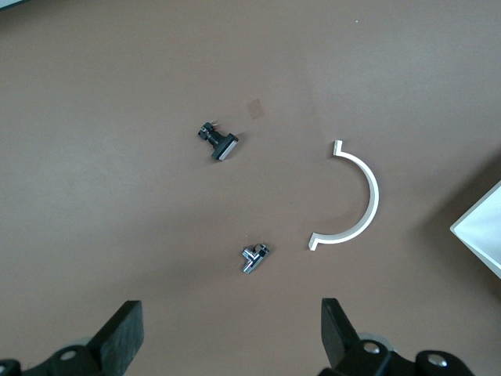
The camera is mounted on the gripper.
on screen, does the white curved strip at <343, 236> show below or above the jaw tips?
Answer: In the photo, the white curved strip at <343, 236> is above the jaw tips.
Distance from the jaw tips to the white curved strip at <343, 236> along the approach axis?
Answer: 0.363 m along the approach axis.
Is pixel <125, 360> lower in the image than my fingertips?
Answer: Yes.
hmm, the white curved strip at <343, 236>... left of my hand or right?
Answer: My answer: right.
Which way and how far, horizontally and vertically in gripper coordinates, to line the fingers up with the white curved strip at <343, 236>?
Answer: Shift 0.168 m to the right and 0.049 m down.
